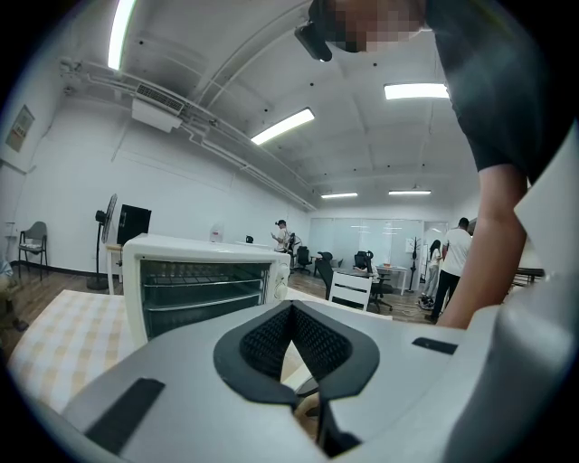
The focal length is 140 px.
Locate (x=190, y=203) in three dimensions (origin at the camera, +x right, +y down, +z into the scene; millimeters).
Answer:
(-2062, -592, 2467)

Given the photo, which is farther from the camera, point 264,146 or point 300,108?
point 264,146

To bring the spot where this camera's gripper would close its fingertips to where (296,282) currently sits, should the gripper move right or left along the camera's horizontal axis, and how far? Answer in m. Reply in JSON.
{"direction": "right", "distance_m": 0.189}

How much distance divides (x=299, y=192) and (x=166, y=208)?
4.19m

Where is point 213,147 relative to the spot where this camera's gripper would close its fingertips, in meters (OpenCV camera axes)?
(-1.483, -1.709, 2.124)

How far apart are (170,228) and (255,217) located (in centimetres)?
212.4

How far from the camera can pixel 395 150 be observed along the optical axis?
2675 millimetres

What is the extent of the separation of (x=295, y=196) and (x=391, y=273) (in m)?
3.98

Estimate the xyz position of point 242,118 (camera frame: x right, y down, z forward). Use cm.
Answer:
(-103.0, -252.0, 244.0)

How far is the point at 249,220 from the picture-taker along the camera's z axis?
11.878 ft

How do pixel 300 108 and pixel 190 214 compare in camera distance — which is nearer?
pixel 300 108

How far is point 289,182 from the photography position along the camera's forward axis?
460.7 cm

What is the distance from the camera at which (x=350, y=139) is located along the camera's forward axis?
277.4 centimetres

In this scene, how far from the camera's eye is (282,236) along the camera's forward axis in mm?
3384

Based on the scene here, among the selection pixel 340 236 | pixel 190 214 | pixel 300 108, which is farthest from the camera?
pixel 340 236

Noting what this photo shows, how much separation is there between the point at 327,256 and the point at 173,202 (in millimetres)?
3043

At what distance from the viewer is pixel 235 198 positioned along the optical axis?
3.27 m

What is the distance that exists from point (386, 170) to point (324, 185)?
7.681 feet

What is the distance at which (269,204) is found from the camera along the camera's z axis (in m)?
4.15

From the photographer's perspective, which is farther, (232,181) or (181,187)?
(232,181)

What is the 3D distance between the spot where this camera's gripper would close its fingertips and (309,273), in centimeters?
528.5

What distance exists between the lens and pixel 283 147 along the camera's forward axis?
135.61 inches

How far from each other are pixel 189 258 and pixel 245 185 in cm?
364.3

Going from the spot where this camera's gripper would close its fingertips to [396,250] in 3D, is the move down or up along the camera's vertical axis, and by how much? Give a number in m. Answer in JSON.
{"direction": "down", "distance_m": 0.526}

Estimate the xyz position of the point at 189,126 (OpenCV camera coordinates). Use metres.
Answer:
(-1.784, -1.902, 1.752)

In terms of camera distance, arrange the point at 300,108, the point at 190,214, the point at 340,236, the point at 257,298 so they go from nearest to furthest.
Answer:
the point at 257,298 → the point at 300,108 → the point at 190,214 → the point at 340,236

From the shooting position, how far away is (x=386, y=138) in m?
2.42
